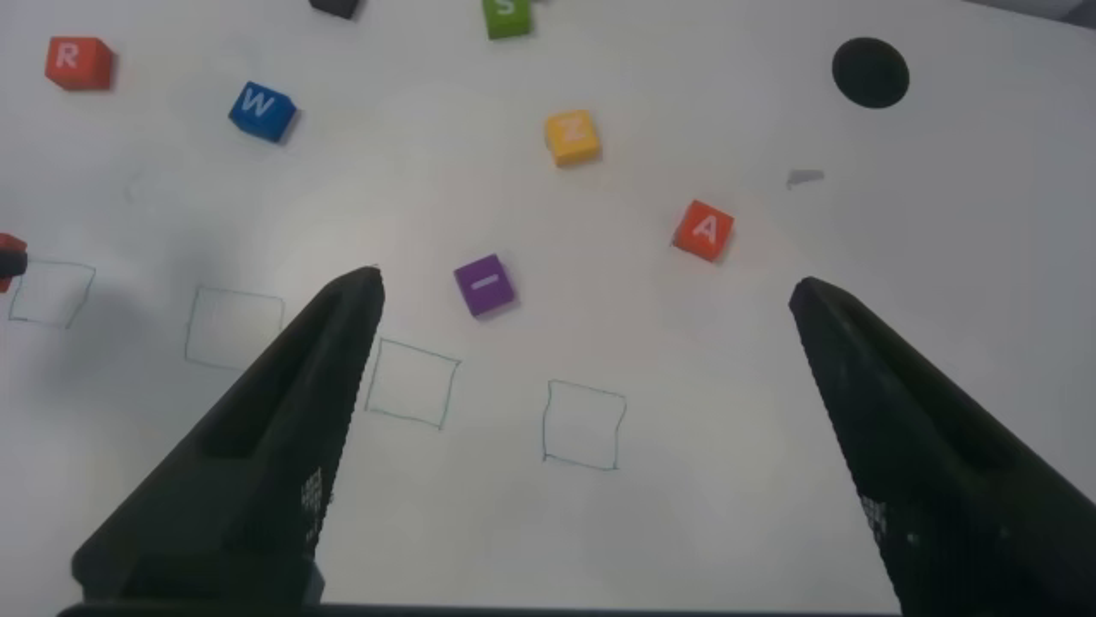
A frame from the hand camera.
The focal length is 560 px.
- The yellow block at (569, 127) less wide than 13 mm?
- no
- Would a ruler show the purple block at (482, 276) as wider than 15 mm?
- yes
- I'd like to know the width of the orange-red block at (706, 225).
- 30 mm
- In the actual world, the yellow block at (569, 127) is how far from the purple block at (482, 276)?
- 118 mm
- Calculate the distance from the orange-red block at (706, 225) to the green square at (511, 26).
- 195 mm
